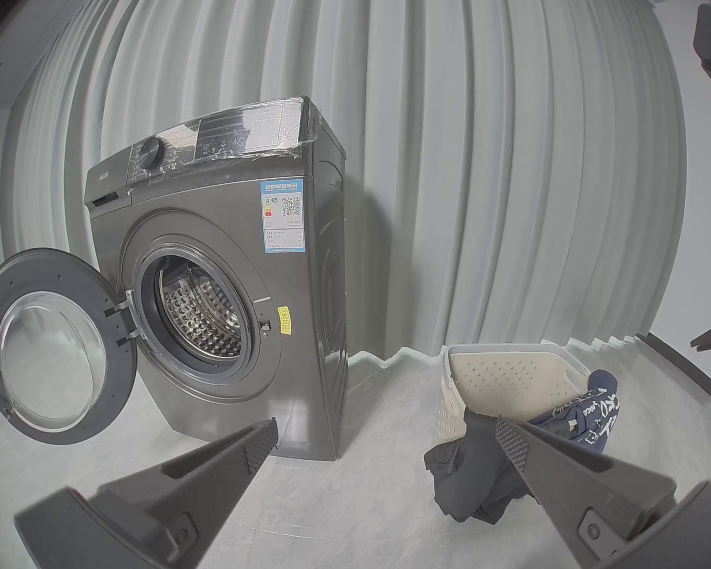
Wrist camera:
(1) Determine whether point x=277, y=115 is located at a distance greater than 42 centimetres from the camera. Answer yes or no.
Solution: No
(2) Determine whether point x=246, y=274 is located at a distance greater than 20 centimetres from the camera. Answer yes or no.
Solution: Yes
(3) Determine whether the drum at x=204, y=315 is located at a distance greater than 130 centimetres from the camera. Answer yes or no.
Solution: No
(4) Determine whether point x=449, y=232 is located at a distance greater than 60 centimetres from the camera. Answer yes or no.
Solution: Yes
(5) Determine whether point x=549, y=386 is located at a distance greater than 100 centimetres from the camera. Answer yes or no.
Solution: No
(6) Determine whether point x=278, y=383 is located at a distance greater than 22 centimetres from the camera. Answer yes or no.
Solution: Yes
